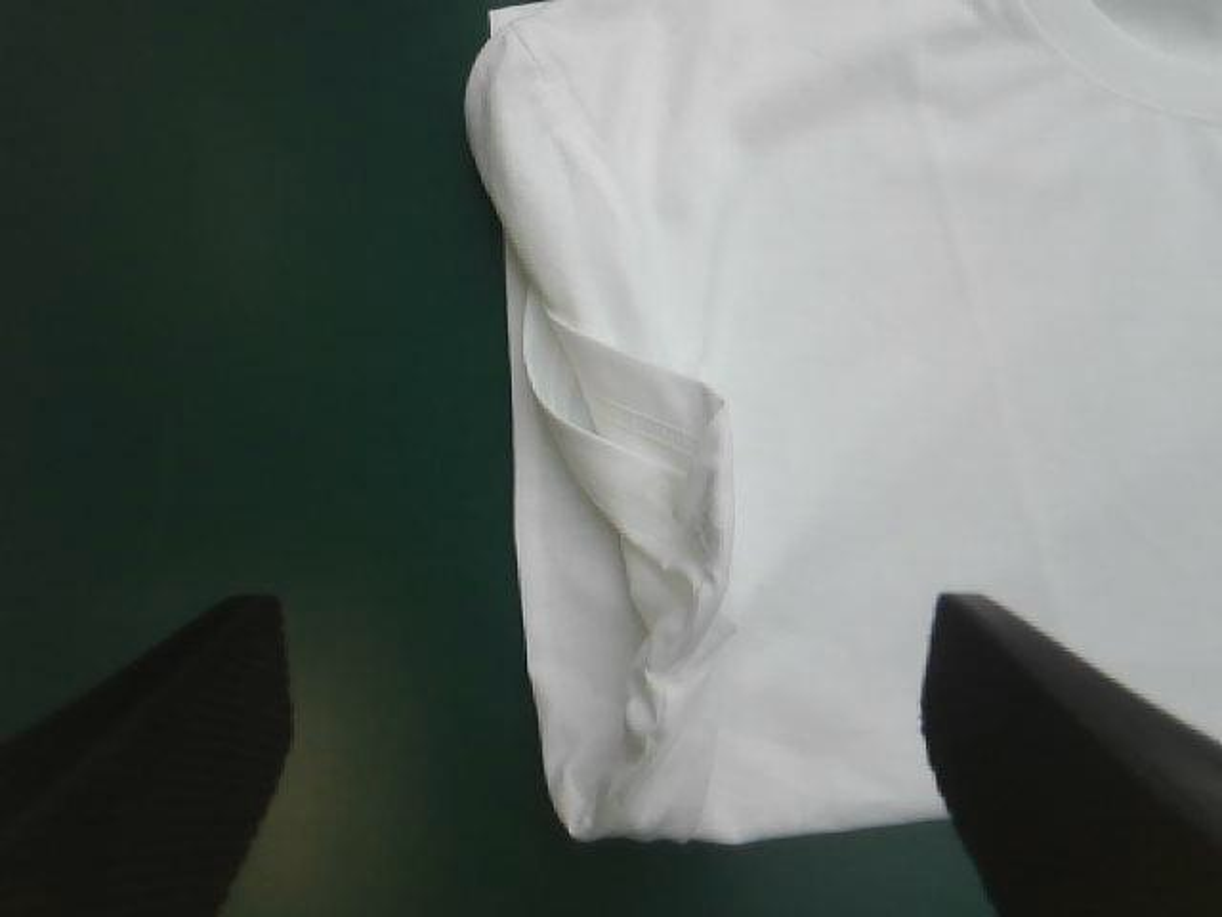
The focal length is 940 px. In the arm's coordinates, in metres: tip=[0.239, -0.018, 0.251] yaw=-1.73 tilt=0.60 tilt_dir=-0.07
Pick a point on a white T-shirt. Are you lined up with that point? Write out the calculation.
White T-shirt: at (867, 266)
Going straight down, the gripper lands at: (646, 647)
Gap right in the image ≈ 0.077 m
Gap up in the image ≈ 0.122 m
Image right, in the arm's axes = (cos(yaw), sin(yaw)) = (cos(-1.73), sin(-1.73)) = (-0.159, -0.987)
Image up, in the arm's axes = (-sin(yaw), cos(yaw)) = (0.987, -0.159)
Move = gap right · image right + gap up · image up = 0.077 · (-0.159, -0.987) + 0.122 · (0.987, -0.159) = (0.108, -0.095) m
Goal = tip + move = (0.239, -0.018) + (0.108, -0.095) = (0.347, -0.113) m
Distance to move = √(0.108² + (-0.095)²) = 0.144 m
Lined up (within 0.02 m)? 0.144 ≥ 0.02, so no
